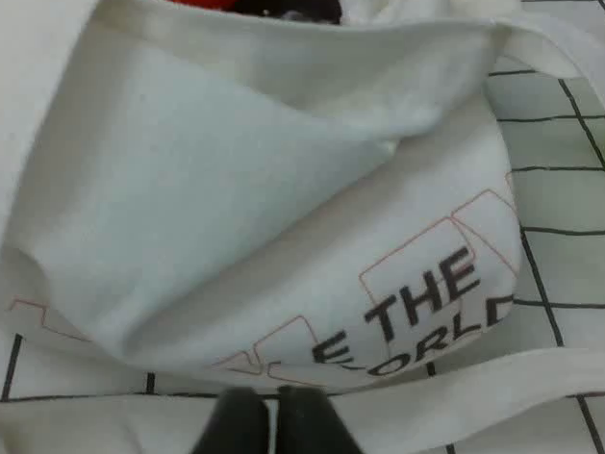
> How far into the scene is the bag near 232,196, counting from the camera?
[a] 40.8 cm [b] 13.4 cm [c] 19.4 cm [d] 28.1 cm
[c] 19.4 cm
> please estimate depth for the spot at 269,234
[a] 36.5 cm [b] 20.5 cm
[b] 20.5 cm
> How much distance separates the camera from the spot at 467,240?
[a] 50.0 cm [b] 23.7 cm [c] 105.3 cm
[b] 23.7 cm
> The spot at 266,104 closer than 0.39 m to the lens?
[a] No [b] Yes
[b] Yes
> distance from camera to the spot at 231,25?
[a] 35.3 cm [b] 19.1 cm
[b] 19.1 cm
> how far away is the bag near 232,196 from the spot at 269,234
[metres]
0.016 m
